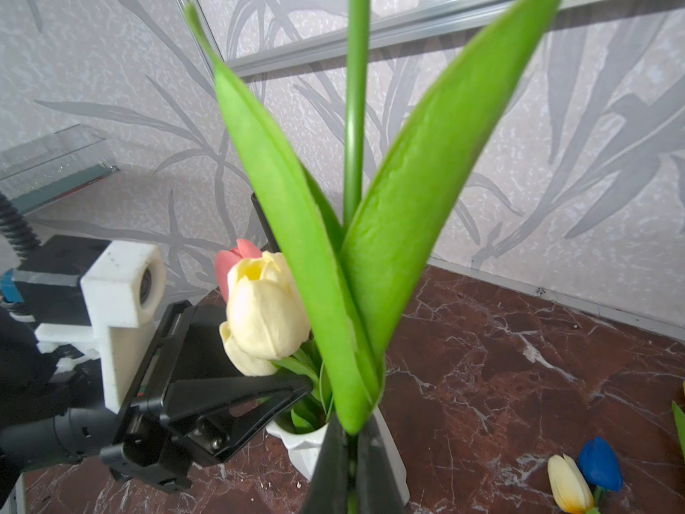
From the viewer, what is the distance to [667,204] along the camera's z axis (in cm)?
33.9

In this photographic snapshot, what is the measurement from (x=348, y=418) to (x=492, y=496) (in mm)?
362

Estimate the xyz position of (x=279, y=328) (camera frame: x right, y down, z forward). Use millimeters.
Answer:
(-30, 32, 139)

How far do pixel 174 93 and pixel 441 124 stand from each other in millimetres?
795

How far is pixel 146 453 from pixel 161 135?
0.691 metres

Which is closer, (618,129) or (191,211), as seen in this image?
(618,129)

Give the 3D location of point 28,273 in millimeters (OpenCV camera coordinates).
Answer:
(-131, 7, 123)

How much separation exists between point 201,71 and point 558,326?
0.876 m

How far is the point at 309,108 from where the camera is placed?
614 mm

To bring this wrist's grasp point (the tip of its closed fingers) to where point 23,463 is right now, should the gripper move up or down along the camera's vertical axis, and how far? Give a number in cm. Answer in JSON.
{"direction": "down", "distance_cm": 7.2}

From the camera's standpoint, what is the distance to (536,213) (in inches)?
17.47

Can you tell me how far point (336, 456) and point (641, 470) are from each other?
16.89 inches

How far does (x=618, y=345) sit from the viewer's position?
1.271 feet

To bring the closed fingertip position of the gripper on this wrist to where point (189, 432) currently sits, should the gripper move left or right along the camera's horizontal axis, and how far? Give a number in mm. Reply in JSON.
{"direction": "left", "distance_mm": 86}

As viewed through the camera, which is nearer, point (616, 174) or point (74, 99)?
point (616, 174)

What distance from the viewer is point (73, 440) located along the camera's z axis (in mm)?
179

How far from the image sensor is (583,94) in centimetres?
33.1

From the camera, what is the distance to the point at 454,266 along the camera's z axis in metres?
0.591

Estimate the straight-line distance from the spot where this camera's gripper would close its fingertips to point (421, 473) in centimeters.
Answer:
33.9

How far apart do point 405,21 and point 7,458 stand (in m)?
0.528

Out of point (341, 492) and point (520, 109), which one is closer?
point (341, 492)

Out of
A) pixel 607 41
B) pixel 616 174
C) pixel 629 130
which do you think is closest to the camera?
pixel 607 41

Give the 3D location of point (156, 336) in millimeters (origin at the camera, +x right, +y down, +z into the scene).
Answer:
(-122, 49, 192)

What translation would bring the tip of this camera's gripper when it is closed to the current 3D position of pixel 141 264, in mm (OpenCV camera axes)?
(-99, -48, 50)

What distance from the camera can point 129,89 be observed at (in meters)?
0.606

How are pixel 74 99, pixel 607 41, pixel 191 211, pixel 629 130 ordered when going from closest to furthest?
1. pixel 607 41
2. pixel 629 130
3. pixel 74 99
4. pixel 191 211

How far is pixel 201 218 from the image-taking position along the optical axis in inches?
30.42
